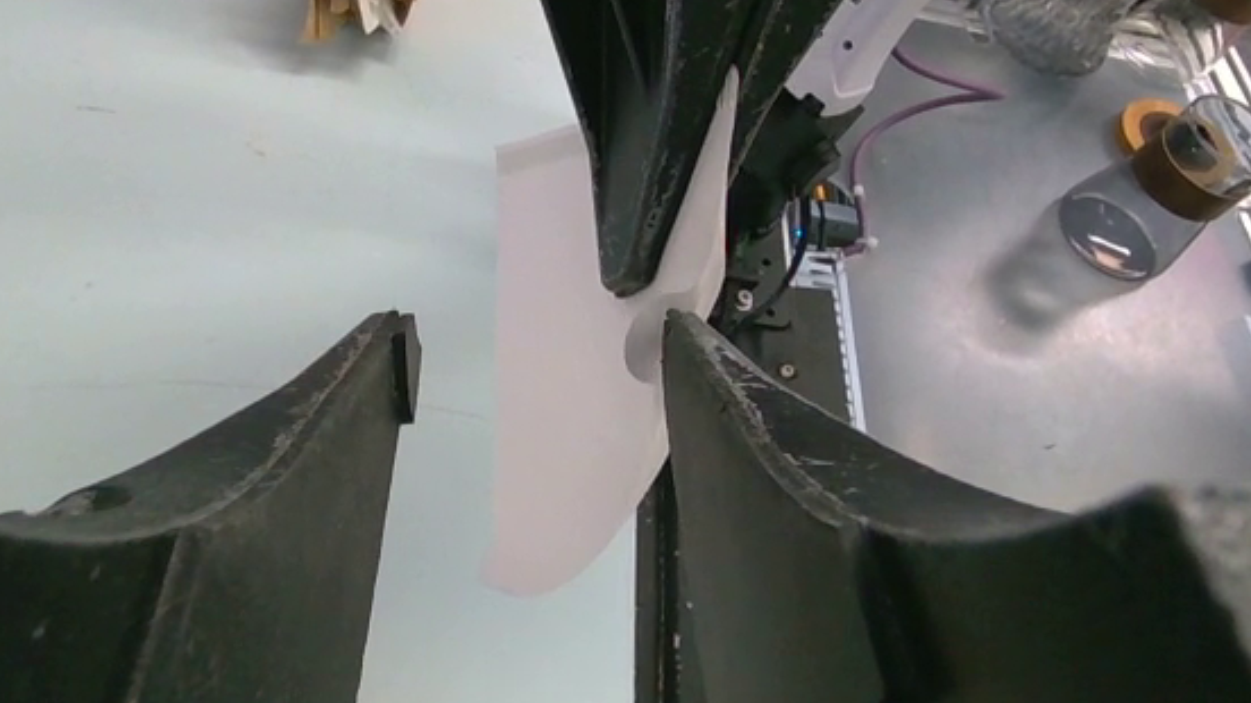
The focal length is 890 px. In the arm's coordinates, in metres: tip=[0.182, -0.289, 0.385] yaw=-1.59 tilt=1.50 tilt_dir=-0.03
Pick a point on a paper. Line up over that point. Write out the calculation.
Paper: pixel (583, 447)
Where the gripper would land: (431, 678)
Gap right in the image ≈ 0.018 m
Gap up in the image ≈ -0.001 m
Image right, in the arm's axes = (cos(yaw), sin(yaw)) = (cos(-1.59), sin(-1.59)) = (-0.019, -1.000)
Image up, in the arm's axes = (-sin(yaw), cos(yaw)) = (1.000, -0.019)
Move = gap right × image right + gap up × image up = 0.018 × (-0.019, -1.000) + (-0.001) × (1.000, -0.019) = (-0.001, -0.018) m
Goal = tip + move = (0.182, -0.289) + (-0.001, -0.018) = (0.181, -0.307) m
Distance to move = √((-0.001)² + (-0.018)²) = 0.018 m
Lined up before the move (within 0.02 m)? 0.018 < 0.02, so yes
